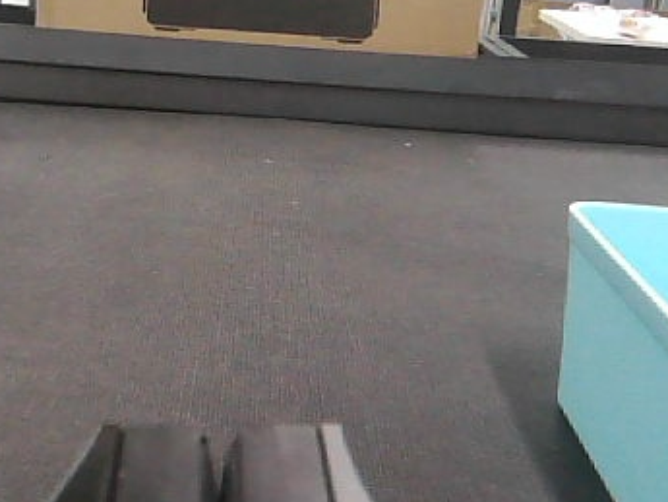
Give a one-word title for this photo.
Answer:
Workspace
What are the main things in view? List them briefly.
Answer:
gripper fingers, light blue bin, dark surface, black rail, cardboard
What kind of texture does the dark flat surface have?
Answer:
fine woven, fabric-like texture
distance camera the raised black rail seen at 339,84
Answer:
99.5 cm
